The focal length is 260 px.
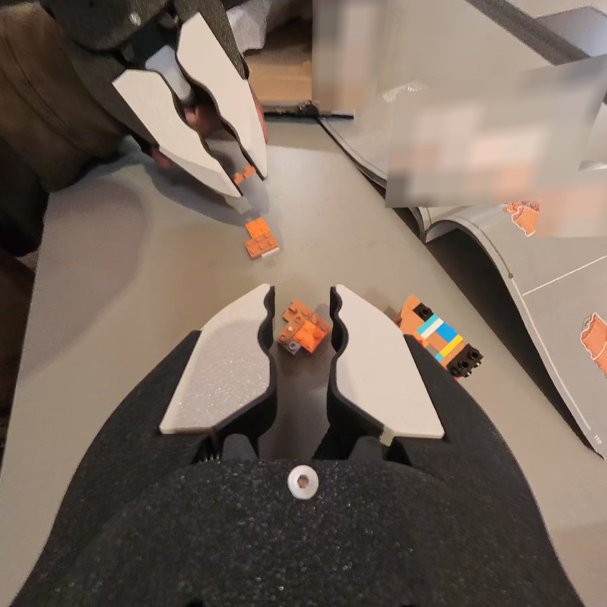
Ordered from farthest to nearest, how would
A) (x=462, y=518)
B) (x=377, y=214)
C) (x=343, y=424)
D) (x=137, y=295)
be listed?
(x=377, y=214) > (x=137, y=295) > (x=343, y=424) > (x=462, y=518)

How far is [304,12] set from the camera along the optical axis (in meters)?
0.358

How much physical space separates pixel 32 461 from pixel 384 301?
0.250m

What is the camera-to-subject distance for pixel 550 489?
0.138 metres

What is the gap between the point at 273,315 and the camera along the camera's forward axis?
0.422 feet

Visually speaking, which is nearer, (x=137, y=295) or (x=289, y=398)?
(x=289, y=398)

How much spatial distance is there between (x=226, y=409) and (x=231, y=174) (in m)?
0.246

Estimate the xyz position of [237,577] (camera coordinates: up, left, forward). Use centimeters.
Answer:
(-4.2, 1.0, 3.9)

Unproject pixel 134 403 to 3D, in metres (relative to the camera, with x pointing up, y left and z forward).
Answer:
(-0.027, 0.045, 0.068)

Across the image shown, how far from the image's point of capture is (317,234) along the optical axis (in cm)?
21.7

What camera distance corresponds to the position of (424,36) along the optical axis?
0.334 metres

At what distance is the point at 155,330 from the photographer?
189 millimetres

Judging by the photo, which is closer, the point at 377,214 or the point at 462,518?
the point at 462,518

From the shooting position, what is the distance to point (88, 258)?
0.718ft

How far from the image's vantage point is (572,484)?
139 mm

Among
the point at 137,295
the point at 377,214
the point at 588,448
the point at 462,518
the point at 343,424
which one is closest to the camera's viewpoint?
the point at 462,518

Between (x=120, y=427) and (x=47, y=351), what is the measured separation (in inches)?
7.42

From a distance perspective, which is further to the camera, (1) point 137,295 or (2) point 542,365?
(1) point 137,295

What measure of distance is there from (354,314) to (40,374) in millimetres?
223

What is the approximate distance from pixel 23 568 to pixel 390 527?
0.704 ft

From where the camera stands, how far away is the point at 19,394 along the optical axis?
17.5 centimetres

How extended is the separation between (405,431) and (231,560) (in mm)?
44

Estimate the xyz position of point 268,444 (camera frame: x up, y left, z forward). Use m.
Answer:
(-0.085, 0.021, 0.155)
